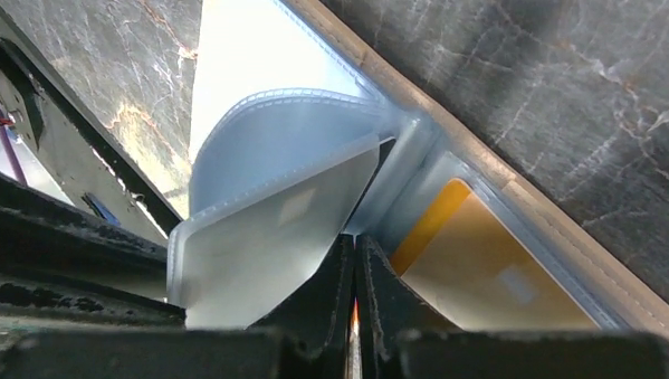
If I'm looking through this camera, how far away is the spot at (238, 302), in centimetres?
12.0 cm
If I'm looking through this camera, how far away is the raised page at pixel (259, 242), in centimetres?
10.8 cm
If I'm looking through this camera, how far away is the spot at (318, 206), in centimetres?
11.3 cm
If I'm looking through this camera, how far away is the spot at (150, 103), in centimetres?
22.1 cm
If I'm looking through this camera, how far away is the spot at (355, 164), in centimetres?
11.1 cm
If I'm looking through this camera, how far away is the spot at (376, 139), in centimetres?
11.3 cm
